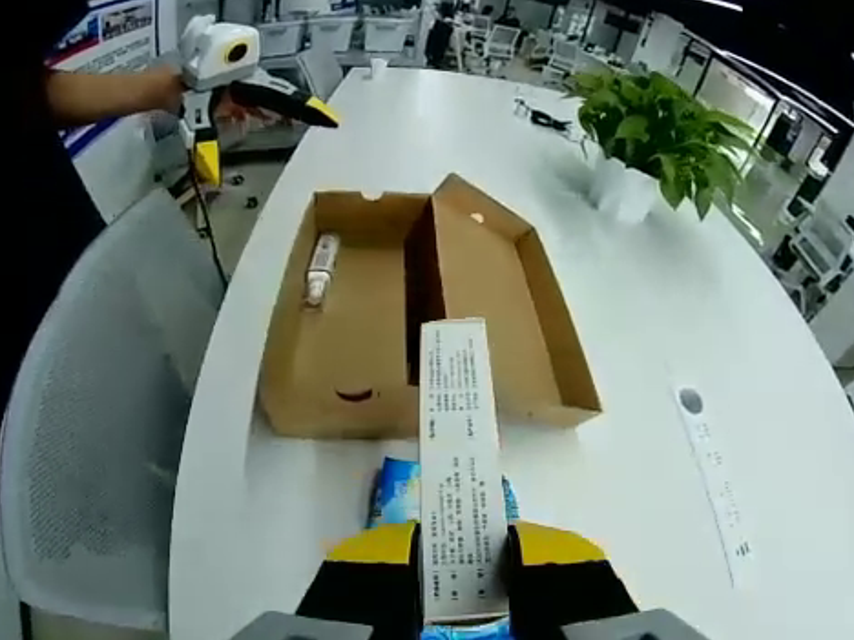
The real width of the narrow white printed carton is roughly 3 cm.
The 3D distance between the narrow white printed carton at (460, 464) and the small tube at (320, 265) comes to 38 cm.
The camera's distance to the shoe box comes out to 45 cm.
